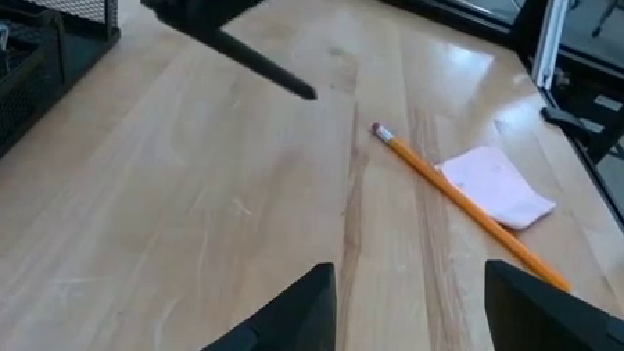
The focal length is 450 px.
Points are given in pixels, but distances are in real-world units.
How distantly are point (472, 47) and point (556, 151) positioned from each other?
0.222m

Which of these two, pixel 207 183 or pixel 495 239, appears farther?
pixel 495 239

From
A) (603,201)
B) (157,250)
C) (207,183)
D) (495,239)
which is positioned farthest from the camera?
(603,201)

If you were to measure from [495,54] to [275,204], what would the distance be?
451mm

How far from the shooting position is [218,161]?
26.8cm

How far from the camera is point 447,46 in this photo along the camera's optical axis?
0.541 meters

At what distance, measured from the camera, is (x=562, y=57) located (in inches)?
23.95

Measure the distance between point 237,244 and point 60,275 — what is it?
0.239ft

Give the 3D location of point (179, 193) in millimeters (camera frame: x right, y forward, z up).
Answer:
(-67, 240, -10)

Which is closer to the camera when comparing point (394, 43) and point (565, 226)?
point (565, 226)

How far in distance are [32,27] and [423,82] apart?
1.039ft

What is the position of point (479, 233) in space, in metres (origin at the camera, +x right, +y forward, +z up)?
(0.108, 0.278, -0.037)

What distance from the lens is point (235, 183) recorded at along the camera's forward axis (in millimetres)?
256

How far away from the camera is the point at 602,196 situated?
0.361 metres

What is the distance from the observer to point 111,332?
17.6 centimetres

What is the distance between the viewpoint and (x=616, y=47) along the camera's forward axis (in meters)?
4.091

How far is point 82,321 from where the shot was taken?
0.177 meters
